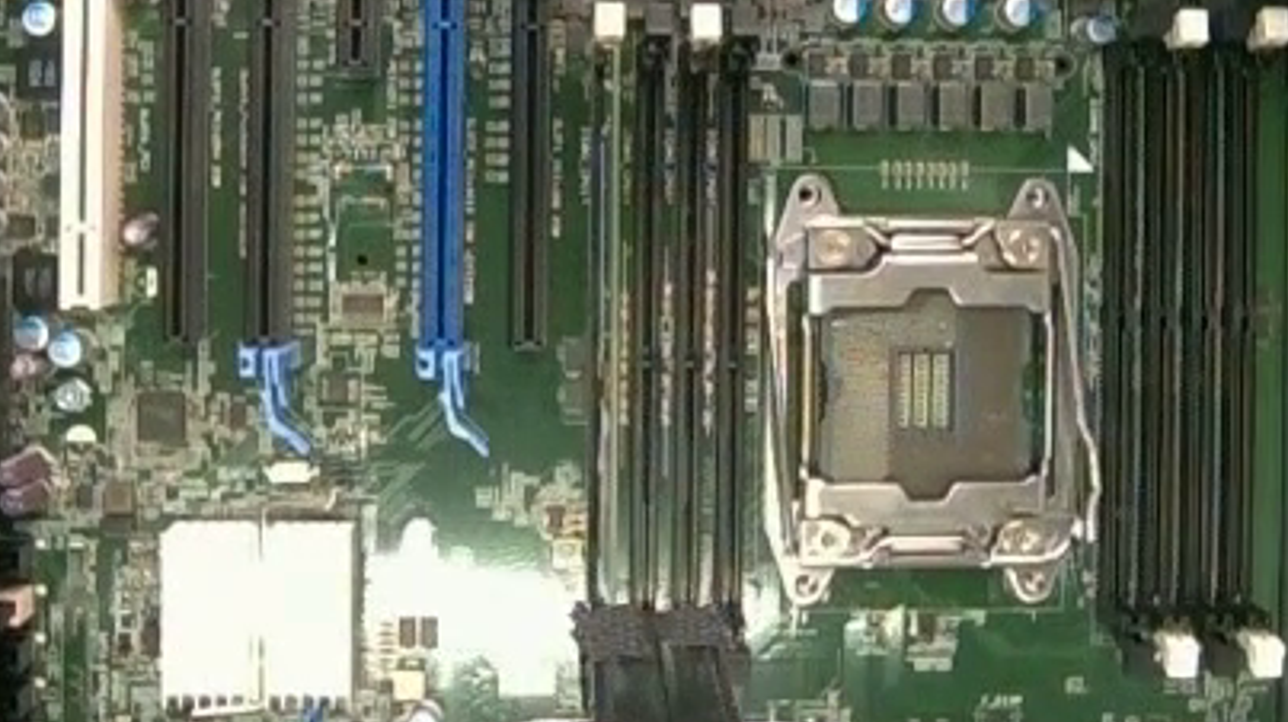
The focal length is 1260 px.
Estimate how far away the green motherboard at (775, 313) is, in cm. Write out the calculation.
Physical size ~ 30.3 cm
Edges: (38, 327), (1284, 304)
Size in the image = sqrt((1284 - 38)**2 + (327 - 304)**2) = 1246 px
Distance from the camera = focal length * physical size / size in the image = 1260 * 30.3 / 1246 = 30.6 cm
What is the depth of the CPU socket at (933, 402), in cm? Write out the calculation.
Physical size ~ 8.3 cm
Edges: (933, 218), (933, 563)
Size in the image = 563 - 218 = 345 px
Distance from the camera = focal length * physical size / size in the image = 1260 * 8.3 / 345 = 30.3 cm
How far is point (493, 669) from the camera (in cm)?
30.3
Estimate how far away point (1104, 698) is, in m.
0.309
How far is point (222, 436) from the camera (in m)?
0.302
